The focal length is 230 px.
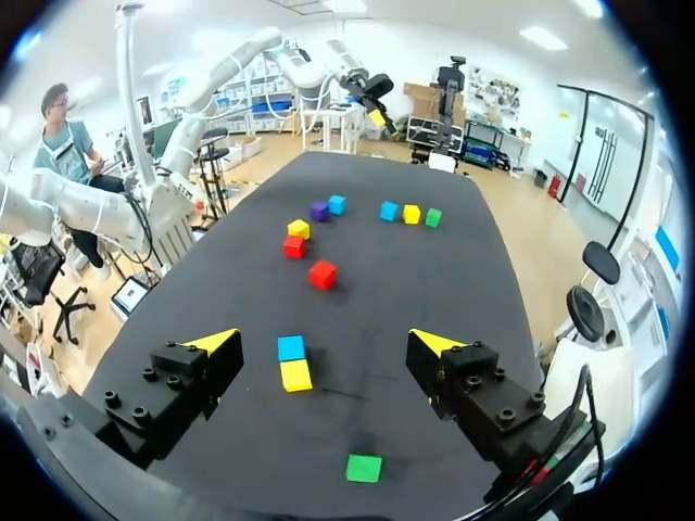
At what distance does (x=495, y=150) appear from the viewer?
3052 mm

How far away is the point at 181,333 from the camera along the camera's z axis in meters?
0.28

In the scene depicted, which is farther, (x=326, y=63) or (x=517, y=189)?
(x=517, y=189)

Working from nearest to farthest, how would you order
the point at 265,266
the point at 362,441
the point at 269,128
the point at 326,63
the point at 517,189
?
the point at 362,441
the point at 265,266
the point at 326,63
the point at 517,189
the point at 269,128

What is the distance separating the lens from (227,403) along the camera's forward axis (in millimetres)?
213

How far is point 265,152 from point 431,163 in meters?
2.29

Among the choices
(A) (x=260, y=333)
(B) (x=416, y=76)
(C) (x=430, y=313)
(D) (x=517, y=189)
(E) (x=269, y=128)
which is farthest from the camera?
(E) (x=269, y=128)

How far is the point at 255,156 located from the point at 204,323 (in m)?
3.16

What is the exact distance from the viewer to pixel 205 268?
1.260 feet

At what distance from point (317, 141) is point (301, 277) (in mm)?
3533

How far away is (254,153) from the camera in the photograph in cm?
301.9

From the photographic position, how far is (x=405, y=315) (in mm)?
318

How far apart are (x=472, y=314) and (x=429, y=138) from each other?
358.7 centimetres

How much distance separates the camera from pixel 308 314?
32.2cm

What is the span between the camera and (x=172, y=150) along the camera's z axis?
591 millimetres

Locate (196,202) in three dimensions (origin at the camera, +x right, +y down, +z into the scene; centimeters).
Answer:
(-43.6, -16.1, 62.7)

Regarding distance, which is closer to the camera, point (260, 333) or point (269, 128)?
point (260, 333)

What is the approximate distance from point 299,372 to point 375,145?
3.77 meters

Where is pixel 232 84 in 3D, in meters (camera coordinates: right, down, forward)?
(-1.983, -3.356, 3.319)

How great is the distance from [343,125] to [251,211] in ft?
8.07

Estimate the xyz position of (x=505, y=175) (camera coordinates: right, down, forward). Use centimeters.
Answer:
(306.0, -137.7, 304.9)

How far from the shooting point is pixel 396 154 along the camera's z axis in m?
3.14

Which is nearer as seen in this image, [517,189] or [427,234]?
[427,234]
